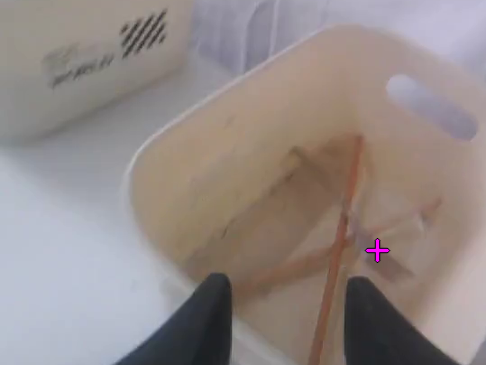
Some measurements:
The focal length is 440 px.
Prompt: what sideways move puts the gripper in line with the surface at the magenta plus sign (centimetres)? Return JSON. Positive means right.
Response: {"right_cm": 8.1}

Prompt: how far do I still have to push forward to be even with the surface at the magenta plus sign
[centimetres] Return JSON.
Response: {"estimate_cm": 23.8}

